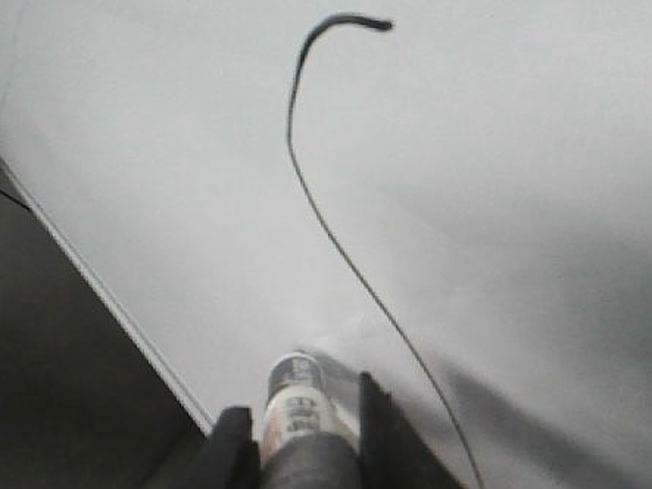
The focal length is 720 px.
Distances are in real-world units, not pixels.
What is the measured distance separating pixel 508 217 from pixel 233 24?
8.6cm

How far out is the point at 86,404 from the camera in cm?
102.4

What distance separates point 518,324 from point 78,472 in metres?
1.059

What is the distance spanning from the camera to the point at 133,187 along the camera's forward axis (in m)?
0.293

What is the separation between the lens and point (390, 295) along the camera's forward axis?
0.171 metres

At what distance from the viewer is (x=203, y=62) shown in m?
0.195

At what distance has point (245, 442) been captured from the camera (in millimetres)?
97

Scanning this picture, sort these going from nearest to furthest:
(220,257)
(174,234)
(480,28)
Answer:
(480,28), (220,257), (174,234)

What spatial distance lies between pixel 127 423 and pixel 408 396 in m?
0.997

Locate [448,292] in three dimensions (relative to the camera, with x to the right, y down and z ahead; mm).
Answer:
(25, 10, 152)

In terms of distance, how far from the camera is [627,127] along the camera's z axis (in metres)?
0.104

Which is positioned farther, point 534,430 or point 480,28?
point 534,430

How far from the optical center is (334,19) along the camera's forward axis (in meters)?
0.146

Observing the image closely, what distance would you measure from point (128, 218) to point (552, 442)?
22.3 centimetres

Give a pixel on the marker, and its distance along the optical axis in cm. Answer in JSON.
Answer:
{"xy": [300, 416], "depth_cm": 10.6}

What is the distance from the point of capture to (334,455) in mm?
93

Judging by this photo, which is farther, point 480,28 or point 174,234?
point 174,234

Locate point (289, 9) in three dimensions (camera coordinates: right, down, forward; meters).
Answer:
(-0.008, -0.050, 0.156)
